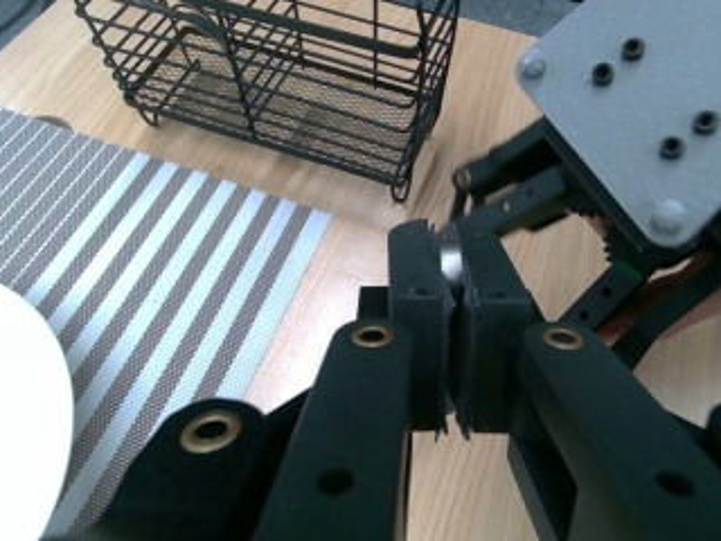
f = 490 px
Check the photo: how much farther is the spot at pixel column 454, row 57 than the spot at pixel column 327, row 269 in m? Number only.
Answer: 0.086
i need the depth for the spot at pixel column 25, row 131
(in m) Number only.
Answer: 0.373
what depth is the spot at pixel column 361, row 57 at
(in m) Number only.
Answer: 0.401
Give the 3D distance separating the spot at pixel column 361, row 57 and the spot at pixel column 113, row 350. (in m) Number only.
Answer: 0.283
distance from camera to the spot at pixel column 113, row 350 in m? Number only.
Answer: 0.294
